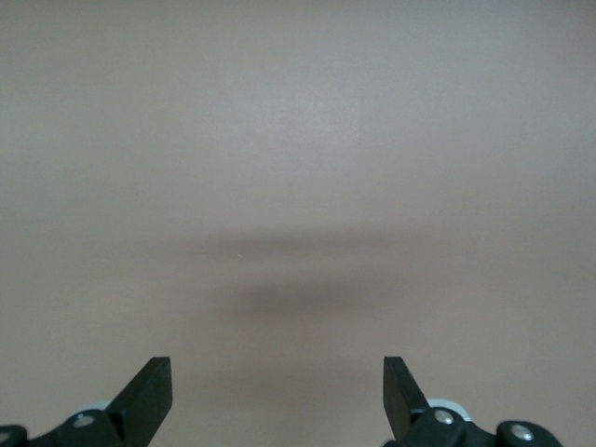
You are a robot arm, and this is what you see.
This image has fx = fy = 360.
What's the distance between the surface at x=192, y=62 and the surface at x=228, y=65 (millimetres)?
49 millimetres

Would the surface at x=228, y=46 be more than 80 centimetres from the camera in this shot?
no

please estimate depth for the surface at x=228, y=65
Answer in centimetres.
48.5 centimetres

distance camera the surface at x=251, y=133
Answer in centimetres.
50.0 centimetres

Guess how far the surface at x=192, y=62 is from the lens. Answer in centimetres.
48.4 centimetres

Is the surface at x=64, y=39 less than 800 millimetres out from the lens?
yes

